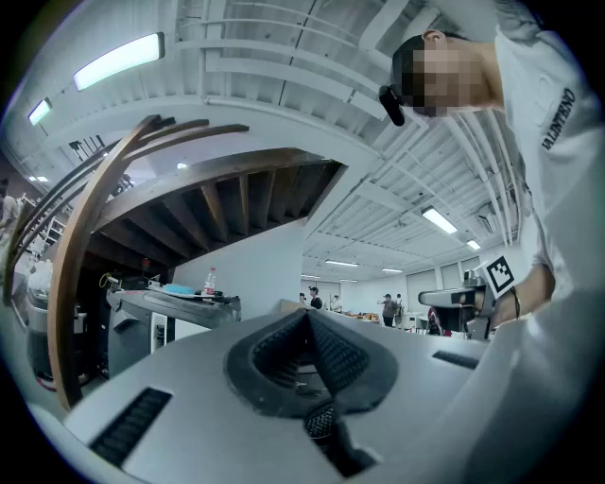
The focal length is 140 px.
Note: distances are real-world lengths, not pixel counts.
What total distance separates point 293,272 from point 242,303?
850mm

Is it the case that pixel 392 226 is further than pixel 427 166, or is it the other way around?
pixel 392 226

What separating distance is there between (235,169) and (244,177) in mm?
144

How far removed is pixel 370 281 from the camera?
5.71 meters

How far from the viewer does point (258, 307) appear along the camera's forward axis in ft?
5.74

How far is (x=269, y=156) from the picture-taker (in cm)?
96.9

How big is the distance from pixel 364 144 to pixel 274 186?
0.94 meters

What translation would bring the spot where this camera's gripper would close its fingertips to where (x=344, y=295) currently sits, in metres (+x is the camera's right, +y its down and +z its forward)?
(1.644, 2.288, 5.592)

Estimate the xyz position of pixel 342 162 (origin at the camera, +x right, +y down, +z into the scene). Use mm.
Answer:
(346, -731, 1209)

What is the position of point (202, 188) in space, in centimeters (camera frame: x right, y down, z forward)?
(-68.0, -34.3, 79.3)

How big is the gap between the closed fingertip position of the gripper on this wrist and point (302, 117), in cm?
123.1

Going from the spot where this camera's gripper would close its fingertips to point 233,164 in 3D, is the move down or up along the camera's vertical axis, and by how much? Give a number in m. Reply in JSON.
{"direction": "up", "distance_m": 0.575}

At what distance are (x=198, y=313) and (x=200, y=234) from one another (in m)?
1.11

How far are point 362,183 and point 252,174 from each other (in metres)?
1.11

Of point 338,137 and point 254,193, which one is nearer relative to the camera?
point 338,137

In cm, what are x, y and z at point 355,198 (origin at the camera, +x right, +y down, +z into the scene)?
(75.4, -63.5, 202.2)

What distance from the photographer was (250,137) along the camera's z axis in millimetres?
992

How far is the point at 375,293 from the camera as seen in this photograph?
528.0 cm

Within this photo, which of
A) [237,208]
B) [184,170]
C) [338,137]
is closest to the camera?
[184,170]

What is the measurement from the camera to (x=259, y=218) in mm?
1761

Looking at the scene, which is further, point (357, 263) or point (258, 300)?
point (357, 263)

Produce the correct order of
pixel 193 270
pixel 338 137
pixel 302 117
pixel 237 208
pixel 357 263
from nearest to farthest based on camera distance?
pixel 302 117
pixel 338 137
pixel 237 208
pixel 193 270
pixel 357 263

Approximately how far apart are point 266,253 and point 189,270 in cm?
106.5

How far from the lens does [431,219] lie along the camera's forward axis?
1.66 metres

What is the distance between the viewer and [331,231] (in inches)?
121.27

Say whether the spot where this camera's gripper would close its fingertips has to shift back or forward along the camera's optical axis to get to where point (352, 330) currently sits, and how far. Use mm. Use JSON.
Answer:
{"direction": "back", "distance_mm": 37}

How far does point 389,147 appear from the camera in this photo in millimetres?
1050
